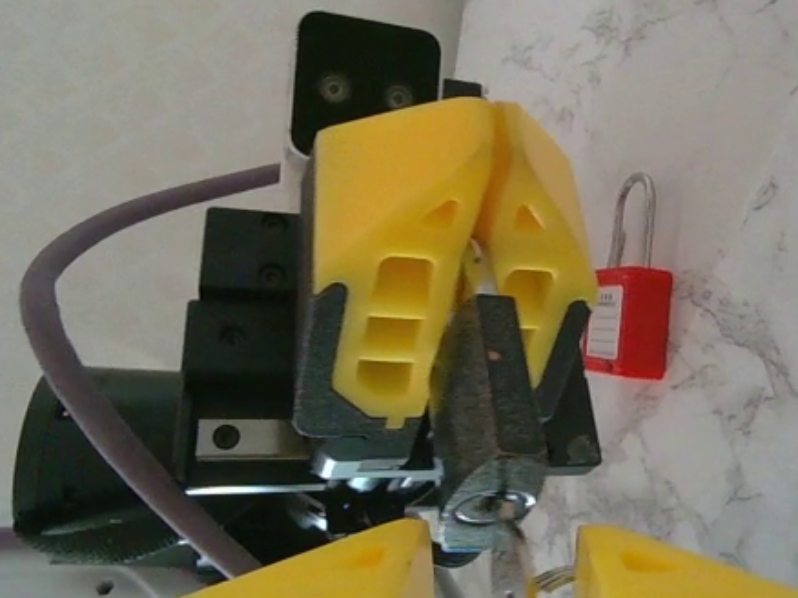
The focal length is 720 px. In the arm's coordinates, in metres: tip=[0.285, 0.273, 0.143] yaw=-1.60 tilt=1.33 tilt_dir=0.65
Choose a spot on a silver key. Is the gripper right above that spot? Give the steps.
Silver key: pixel (509, 589)
Spot straight below the gripper: right of the image
Error right in the image ≈ -0.011 m
Error up in the image ≈ -0.003 m
Image right, in the arm's axes = (cos(yaw), sin(yaw)) = (cos(-1.60), sin(-1.60)) = (-0.029, -1.000)
Image up, in the arm's axes = (-sin(yaw), cos(yaw)) = (1.000, -0.029)
Move = error right × image right + error up × image up = -0.011 × (-0.029, -1.000) + (-0.003) × (1.000, -0.029) = (-0.003, 0.011) m
Goal = tip + move = (0.285, 0.273) + (-0.003, 0.011) = (0.282, 0.284) m
Distance to move = √((-0.003)² + 0.011²) = 0.011 m
Lined up (within 0.02 m)? 0.011 < 0.02, so yes
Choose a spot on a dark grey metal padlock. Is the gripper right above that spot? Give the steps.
Dark grey metal padlock: pixel (496, 414)
Spot straight below the gripper: right of the image
Error right in the image ≈ 0.001 m
Error up in the image ≈ 0.018 m
Image right, in the arm's axes = (cos(yaw), sin(yaw)) = (cos(-1.60), sin(-1.60)) = (-0.029, -1.000)
Image up, in the arm's axes = (-sin(yaw), cos(yaw)) = (1.000, -0.029)
Move = error right × image right + error up × image up = 0.001 × (-0.029, -1.000) + 0.018 × (1.000, -0.029) = (0.018, -0.002) m
Goal = tip + move = (0.285, 0.273) + (0.018, -0.002) = (0.303, 0.271) m
Distance to move = √(0.018² + (-0.002)²) = 0.018 m
Lined up (within 0.02 m)? 0.018 < 0.02, so yes
